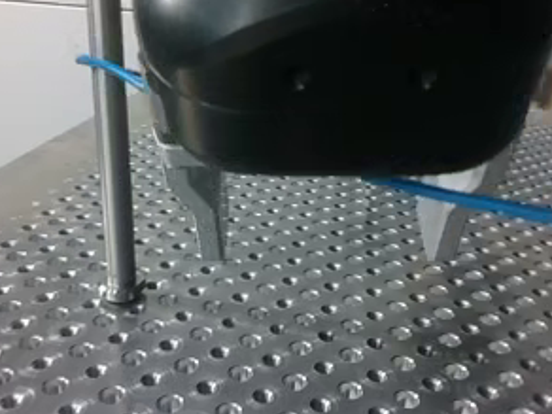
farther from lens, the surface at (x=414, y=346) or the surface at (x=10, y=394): The surface at (x=414, y=346).
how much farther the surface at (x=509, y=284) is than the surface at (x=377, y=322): 1.5 in.
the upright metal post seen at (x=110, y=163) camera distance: 8.8 in.
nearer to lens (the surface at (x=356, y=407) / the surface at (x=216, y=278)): The surface at (x=356, y=407).
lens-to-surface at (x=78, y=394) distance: 7.7 in.
